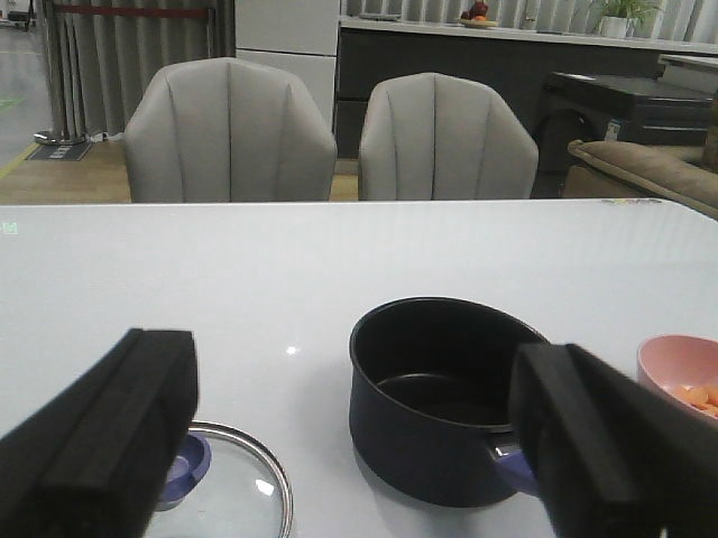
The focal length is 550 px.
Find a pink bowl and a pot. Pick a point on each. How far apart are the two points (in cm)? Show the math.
Pink bowl: at (674, 361), depth ≈ 54.9 cm
Pot: at (432, 358), depth ≈ 53.1 cm
Gap in the image plane ≈ 24.1 cm
Depth gap = 54.9 - 53.1 = 1.8 cm
Distance = √(gap in the image plane² + depth gap²) = √(24.1² + 1.8²) = 24.2 cm
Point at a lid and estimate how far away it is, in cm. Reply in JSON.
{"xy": [242, 495], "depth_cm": 40.4}
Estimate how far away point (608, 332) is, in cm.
65.7
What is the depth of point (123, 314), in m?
0.606
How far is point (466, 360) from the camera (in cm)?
51.6
